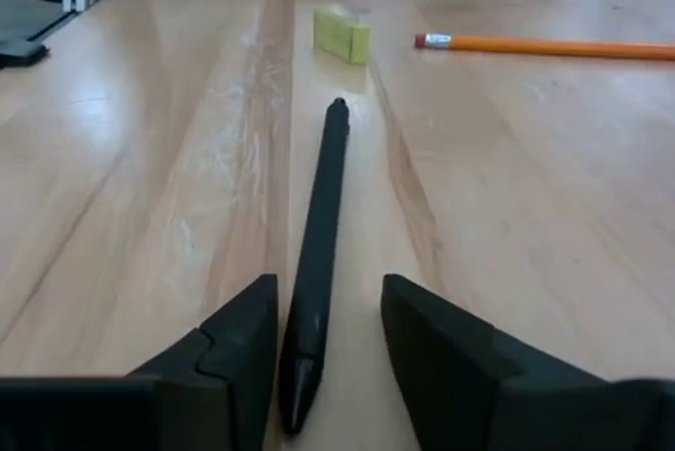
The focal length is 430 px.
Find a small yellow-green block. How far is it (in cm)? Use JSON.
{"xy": [342, 37], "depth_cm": 24.1}
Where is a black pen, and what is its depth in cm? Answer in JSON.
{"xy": [304, 347], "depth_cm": 9.0}
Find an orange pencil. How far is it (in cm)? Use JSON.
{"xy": [662, 51], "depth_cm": 23.4}
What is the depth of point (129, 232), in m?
0.14
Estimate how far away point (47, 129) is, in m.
0.19
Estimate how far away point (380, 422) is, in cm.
8.3
